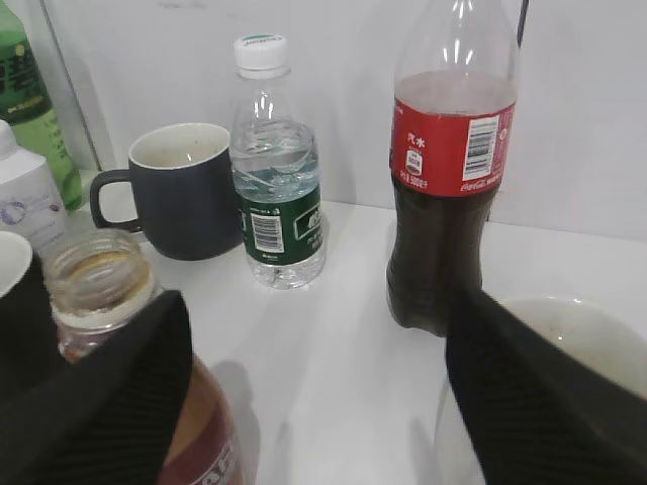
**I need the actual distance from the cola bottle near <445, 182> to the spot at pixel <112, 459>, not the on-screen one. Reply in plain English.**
Around 8.0 inches.

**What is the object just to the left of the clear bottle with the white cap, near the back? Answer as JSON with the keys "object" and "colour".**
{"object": "mug", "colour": "black outside, white inside"}

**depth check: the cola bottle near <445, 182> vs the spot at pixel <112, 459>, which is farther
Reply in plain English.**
The cola bottle near <445, 182> sits farther back.

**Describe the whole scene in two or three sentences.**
Several drink bottles and mugs stand on a white surface in front of a pale backdrop. There is a bottle of cola with a red label, a clear bottle with a green label, a dark mug with a white inside, and a white cup-like object at the lower right. Two dark gripper fingers reach in from the bottom of the view.

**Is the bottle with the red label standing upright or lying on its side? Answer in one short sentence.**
It is standing upright.

